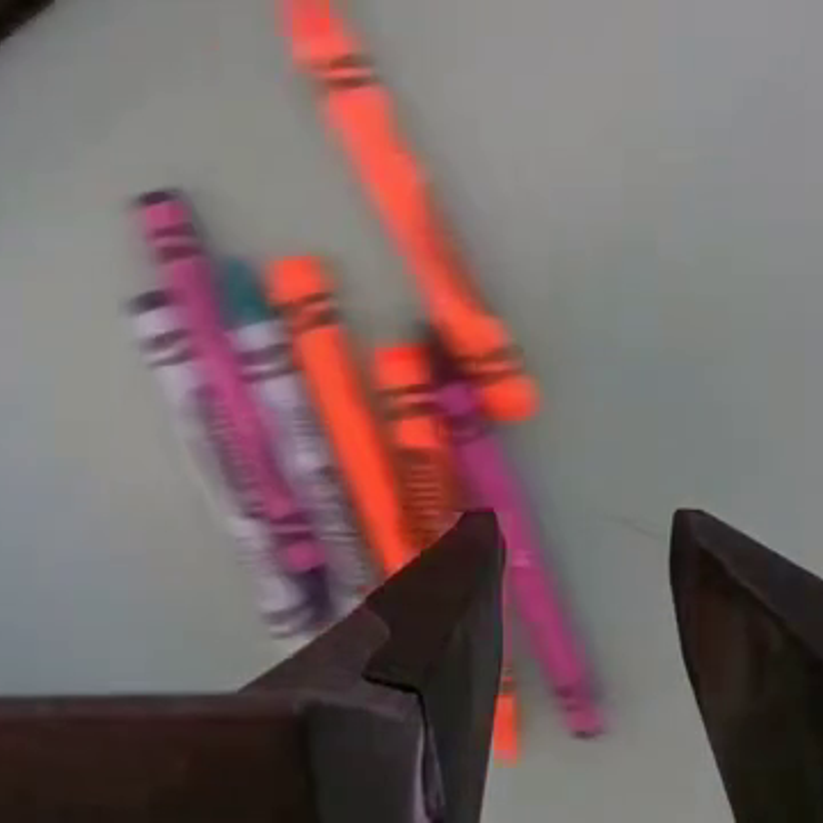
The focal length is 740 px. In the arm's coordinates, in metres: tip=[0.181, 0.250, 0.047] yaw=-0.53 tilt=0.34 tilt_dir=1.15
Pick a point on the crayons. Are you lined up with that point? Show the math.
Crayons: pixel (339, 435)
Spot straight below the gripper: (579, 516)
Offset right in the picture ≈ -0.043 m
Offset up in the picture ≈ 0.016 m
Picture right, in the arm's axes = (cos(yaw), sin(yaw)) = (cos(-0.53), sin(-0.53)) = (0.863, -0.506)
Picture up, in the arm's axes = (-sin(yaw), cos(yaw)) = (0.506, 0.863)
Move = offset right × picture right + offset up × picture up = -0.043 × (0.863, -0.506) + 0.016 × (0.506, 0.863) = (-0.029, 0.036) m
Target = tip + move = (0.181, 0.250) + (-0.029, 0.036) = (0.152, 0.286) m
Length of the move = √((-0.029)² + 0.036²) = 0.046 m
Lined up (within 0.02 m)? 0.046 ≥ 0.02, so no
